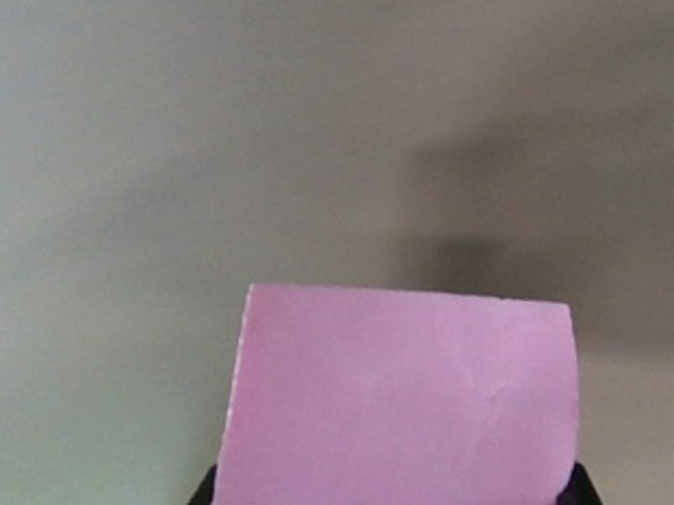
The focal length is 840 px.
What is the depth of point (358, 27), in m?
0.169
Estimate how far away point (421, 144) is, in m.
0.186
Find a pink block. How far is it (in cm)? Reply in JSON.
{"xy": [399, 447], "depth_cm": 13.4}
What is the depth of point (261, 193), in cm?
20.0
